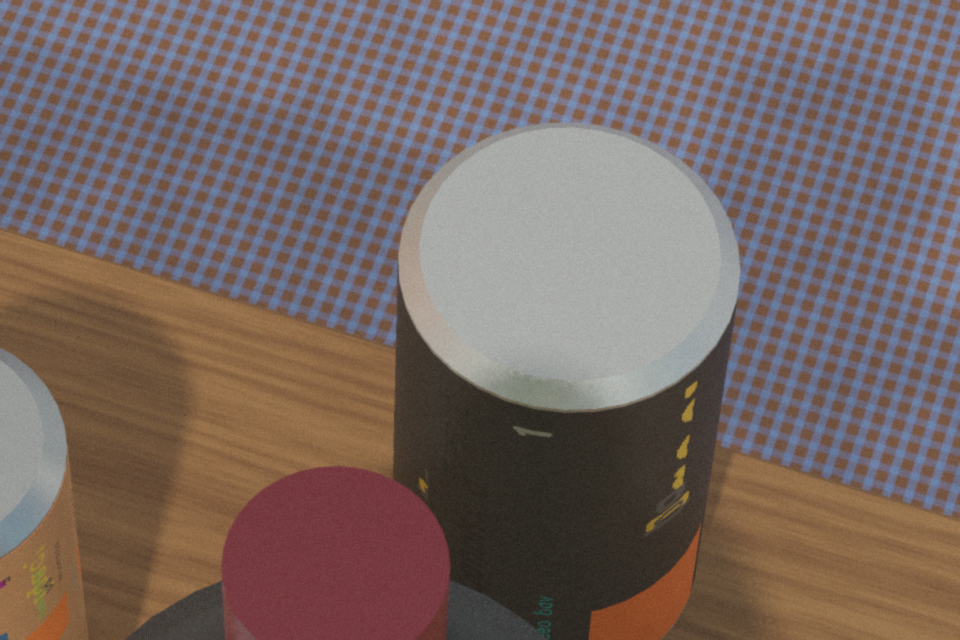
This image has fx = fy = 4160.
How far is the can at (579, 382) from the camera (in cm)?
82.2
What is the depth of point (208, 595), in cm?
60.0
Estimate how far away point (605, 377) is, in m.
0.783
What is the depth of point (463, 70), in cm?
202.3
